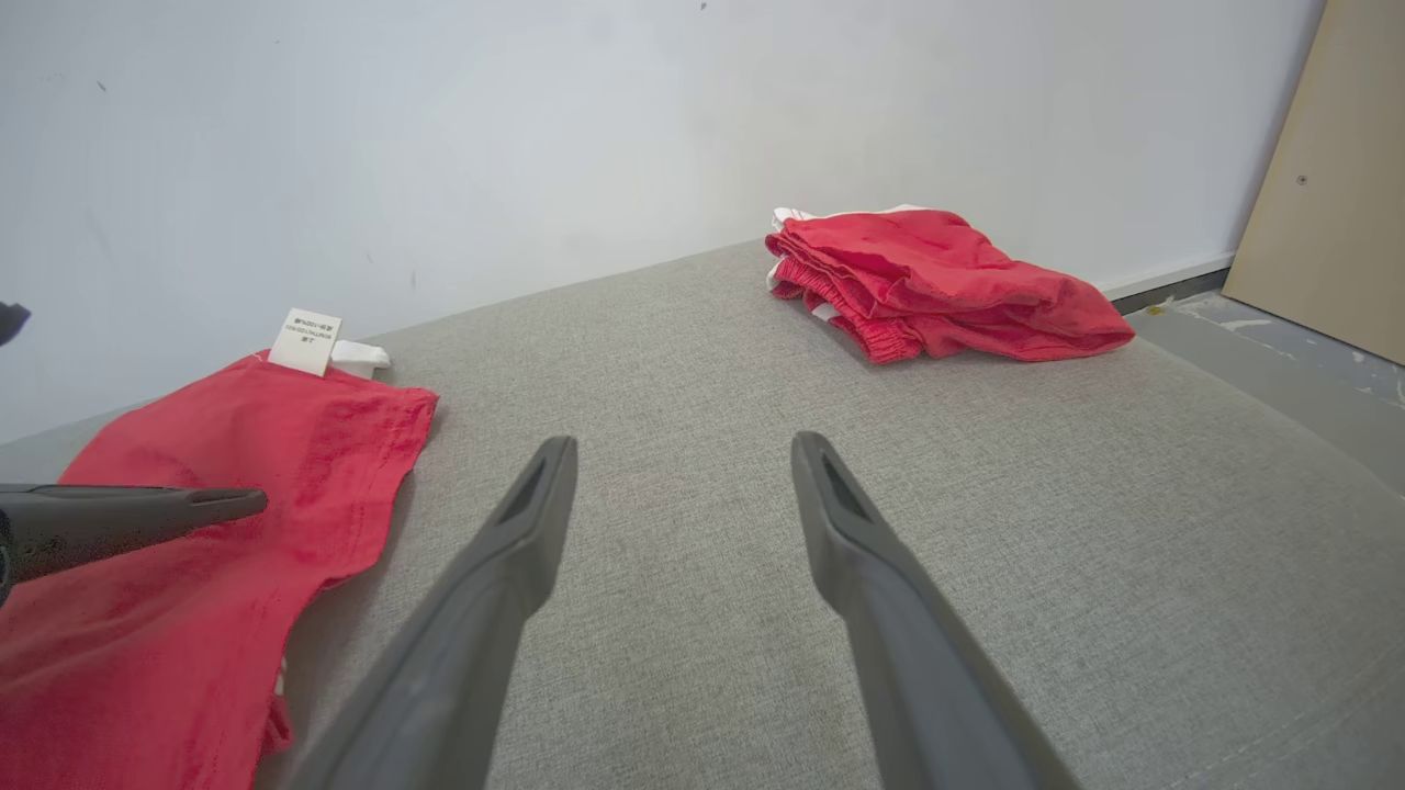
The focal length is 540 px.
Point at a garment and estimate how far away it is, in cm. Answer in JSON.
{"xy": [900, 275], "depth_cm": 27.0}
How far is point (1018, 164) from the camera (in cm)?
70.6
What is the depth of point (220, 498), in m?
0.205
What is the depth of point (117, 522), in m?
0.161
